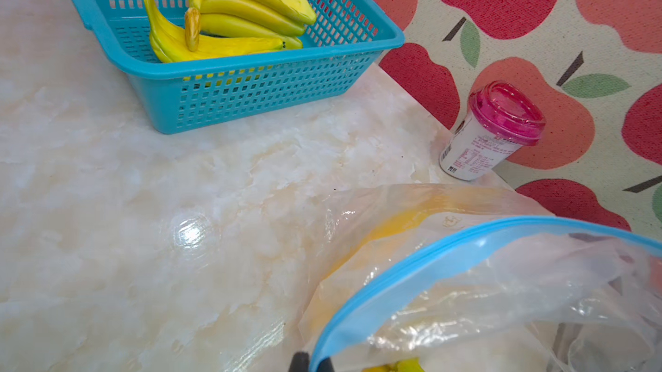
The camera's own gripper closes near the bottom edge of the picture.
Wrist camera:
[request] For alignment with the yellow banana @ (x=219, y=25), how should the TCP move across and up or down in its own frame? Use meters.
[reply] 0.119 to the left, 0.085 up
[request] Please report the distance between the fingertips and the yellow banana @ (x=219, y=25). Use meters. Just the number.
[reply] 0.417
